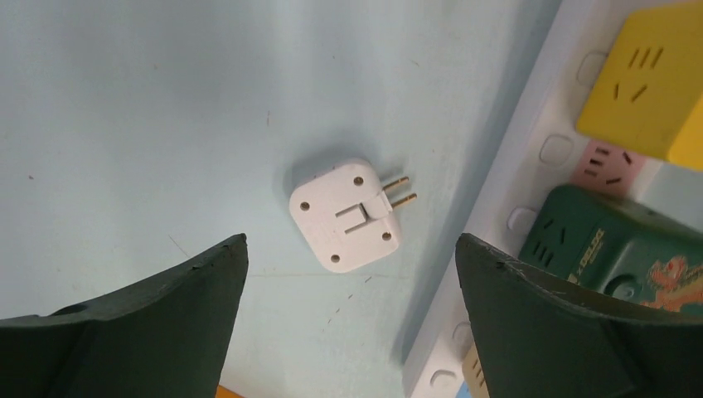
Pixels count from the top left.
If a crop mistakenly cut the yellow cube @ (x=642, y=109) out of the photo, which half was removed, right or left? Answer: right
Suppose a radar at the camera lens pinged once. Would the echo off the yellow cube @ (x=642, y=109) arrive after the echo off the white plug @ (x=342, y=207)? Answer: no
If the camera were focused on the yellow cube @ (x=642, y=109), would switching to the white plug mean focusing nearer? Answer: no
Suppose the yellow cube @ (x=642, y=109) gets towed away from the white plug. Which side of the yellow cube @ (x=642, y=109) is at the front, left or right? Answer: right
